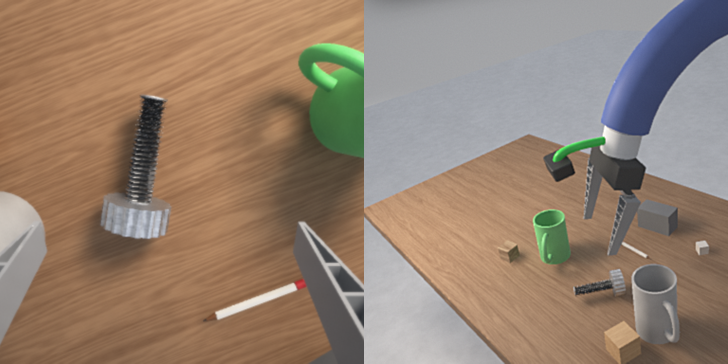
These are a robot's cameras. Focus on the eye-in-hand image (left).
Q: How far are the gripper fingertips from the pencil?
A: Something like 171 millimeters.
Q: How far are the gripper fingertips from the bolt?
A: Something like 94 millimeters.
